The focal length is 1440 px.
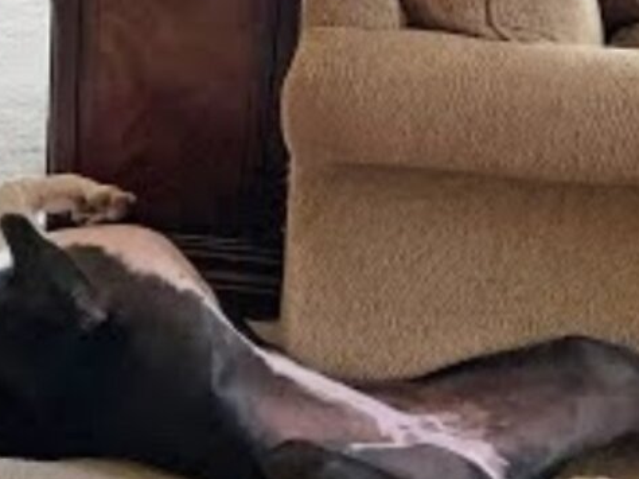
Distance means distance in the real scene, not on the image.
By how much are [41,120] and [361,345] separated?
127 cm

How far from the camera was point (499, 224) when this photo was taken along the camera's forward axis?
1.81 meters

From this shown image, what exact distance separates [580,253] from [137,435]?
1.94 feet

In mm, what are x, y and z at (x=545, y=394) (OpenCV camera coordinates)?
(283, 195, 1848)

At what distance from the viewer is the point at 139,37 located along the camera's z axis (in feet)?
6.89

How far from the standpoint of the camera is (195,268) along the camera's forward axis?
214 centimetres

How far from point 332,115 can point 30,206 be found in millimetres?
555

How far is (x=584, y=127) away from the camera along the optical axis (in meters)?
1.66

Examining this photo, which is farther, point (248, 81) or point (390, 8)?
point (248, 81)

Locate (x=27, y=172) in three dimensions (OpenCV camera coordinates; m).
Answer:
(-0.54, -0.12, 2.66)

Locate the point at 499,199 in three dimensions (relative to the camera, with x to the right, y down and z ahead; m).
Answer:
(0.22, -0.05, 1.80)

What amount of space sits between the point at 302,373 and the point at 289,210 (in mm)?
208

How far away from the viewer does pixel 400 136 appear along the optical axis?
5.49 feet

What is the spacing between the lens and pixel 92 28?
2.10 meters

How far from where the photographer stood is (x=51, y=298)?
5.77 ft

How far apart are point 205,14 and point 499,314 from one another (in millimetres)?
620

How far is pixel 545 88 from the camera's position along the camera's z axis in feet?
5.47

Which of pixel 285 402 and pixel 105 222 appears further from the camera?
pixel 105 222

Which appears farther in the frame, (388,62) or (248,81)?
(248,81)

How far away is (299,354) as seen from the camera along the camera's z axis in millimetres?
1881

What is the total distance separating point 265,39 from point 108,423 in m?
0.64
